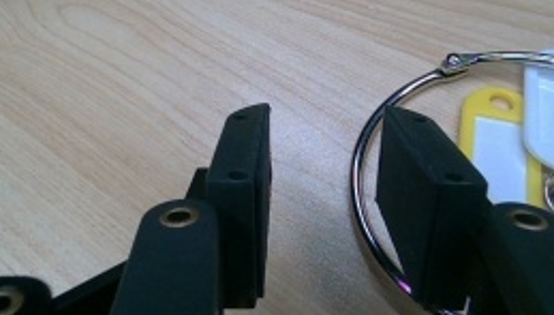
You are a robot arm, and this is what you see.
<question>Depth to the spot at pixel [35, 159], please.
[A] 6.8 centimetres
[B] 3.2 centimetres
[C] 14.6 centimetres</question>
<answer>C</answer>
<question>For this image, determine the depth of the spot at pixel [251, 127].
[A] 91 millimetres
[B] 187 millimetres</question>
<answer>A</answer>
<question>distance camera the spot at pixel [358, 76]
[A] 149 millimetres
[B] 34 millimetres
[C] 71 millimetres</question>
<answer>A</answer>
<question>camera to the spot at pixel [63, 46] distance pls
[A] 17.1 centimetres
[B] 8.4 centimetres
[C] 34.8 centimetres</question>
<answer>A</answer>
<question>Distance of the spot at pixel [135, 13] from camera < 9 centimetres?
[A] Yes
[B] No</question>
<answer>B</answer>
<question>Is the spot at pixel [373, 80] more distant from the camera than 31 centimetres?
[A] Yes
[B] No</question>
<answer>B</answer>
